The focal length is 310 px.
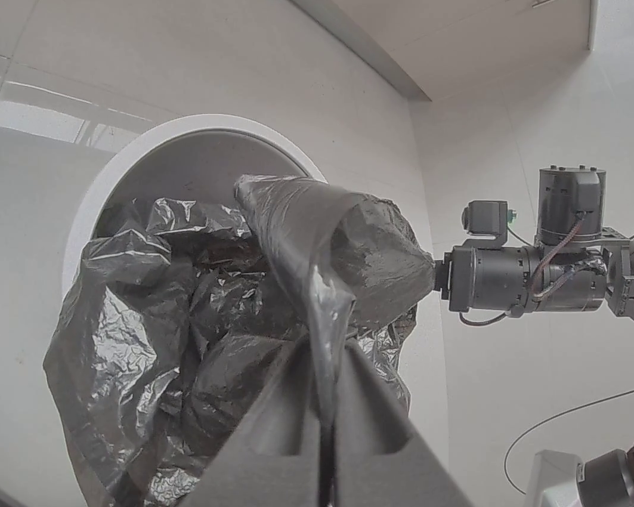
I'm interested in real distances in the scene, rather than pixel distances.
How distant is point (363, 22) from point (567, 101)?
0.78 meters

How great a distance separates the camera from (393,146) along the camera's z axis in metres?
1.02

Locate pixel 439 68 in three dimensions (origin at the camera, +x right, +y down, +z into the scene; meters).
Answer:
(0.436, -0.632, 0.903)

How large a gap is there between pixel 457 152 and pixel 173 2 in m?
1.07

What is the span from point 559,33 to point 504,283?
3.458ft

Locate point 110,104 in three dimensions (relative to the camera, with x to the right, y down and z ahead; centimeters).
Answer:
(-28.6, -18.7, 33.8)

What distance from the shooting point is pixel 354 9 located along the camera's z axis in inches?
24.96

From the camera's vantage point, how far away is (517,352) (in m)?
0.98

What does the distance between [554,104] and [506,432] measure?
1.21m

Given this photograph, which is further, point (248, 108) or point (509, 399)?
point (509, 399)

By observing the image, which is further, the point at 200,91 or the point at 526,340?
the point at 526,340

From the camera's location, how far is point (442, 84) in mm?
1011

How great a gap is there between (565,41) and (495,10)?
0.36m

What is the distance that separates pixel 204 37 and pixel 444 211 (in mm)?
1022

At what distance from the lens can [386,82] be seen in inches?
42.10

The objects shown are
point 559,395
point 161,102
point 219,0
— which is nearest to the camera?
point 161,102

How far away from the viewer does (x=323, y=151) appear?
0.70 meters

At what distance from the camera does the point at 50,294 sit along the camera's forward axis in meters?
0.29

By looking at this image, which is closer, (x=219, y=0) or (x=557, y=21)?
(x=219, y=0)

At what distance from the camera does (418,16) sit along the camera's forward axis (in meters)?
0.66

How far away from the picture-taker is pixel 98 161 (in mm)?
334

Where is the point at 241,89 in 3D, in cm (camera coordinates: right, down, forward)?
(-14.6, -30.4, 51.7)

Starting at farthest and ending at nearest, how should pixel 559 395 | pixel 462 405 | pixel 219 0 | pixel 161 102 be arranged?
pixel 462 405 → pixel 559 395 → pixel 219 0 → pixel 161 102
